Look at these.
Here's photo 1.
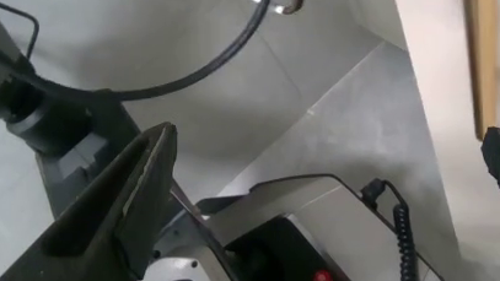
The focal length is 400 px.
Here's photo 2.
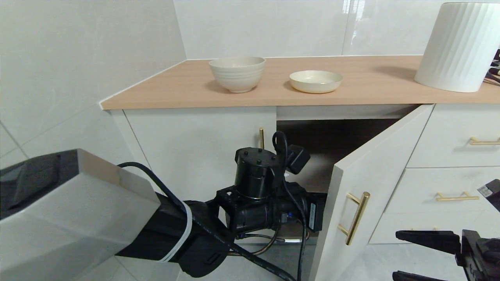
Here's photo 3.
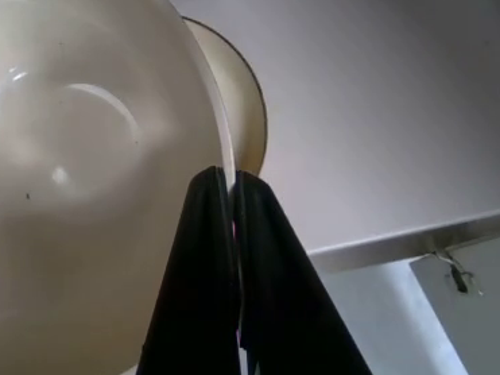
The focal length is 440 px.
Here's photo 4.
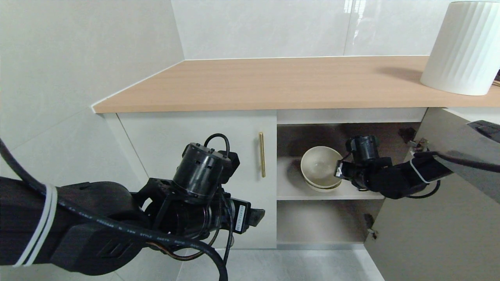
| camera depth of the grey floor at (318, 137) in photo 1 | 940 mm. |
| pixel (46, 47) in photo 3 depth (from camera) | 171 mm. |
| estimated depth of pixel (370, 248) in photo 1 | 697 mm. |
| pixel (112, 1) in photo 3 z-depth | 146 mm. |
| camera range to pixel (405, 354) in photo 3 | 570 mm. |
